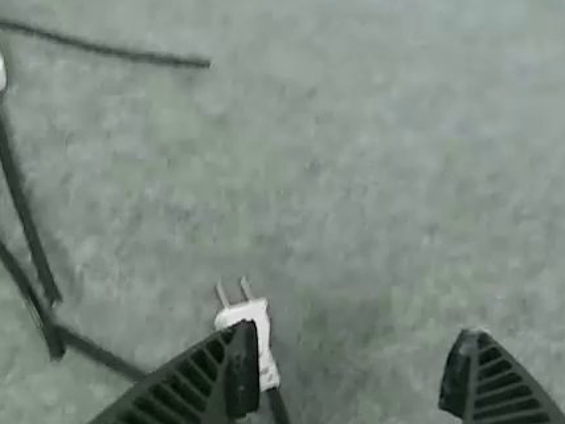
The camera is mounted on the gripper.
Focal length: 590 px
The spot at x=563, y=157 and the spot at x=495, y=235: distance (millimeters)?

My estimate is 89 mm.

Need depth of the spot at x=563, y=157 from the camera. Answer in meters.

Close to 0.375 m.

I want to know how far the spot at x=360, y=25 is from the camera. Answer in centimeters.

About 39.2 cm.

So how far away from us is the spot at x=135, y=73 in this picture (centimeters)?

It's roughly 32.7 cm from the lens.

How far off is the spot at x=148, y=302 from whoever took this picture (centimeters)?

Maybe 26.3 cm.

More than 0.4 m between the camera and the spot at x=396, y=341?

No

